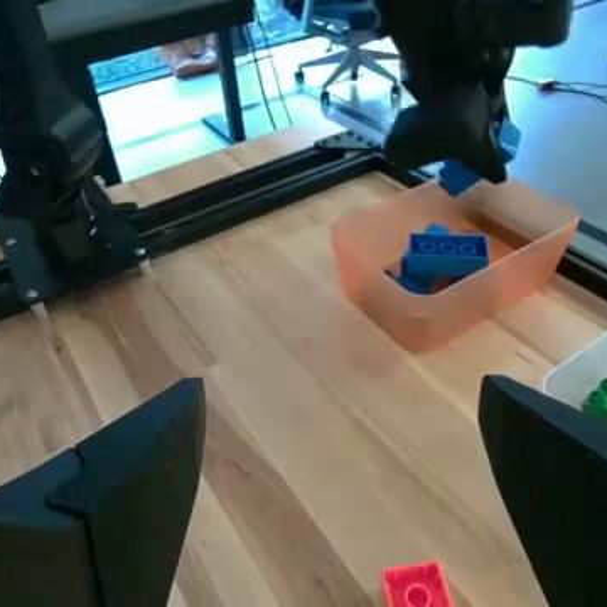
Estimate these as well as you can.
**Question:** On which side should I place a label so it stays clear of the red block near (418,575), right or left?
**Answer:** left

**Question:** If the camera focused exactly on the red block near (418,575), would the blue block near (445,255) be blurred because it lies behind the focus or in front of the focus?
**Answer:** behind the focus

**Question:** Does the red block near (418,575) fail to be farther from the camera than the blue block near (445,255)?
**Answer:** yes

